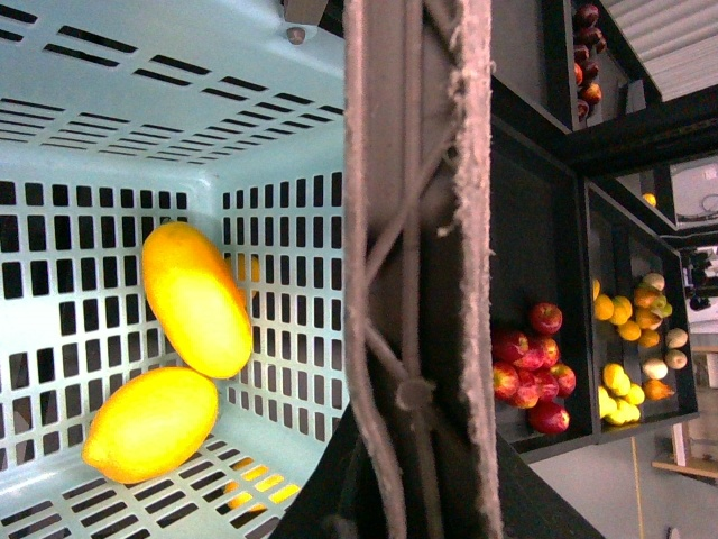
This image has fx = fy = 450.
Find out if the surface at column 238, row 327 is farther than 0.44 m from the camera No.
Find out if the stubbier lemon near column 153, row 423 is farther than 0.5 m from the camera No.
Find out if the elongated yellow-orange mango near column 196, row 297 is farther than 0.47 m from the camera No.
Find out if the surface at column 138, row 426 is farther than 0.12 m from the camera Yes.
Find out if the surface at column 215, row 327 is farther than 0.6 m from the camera No.
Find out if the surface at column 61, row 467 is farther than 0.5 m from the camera No.
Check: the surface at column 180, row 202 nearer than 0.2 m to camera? No.
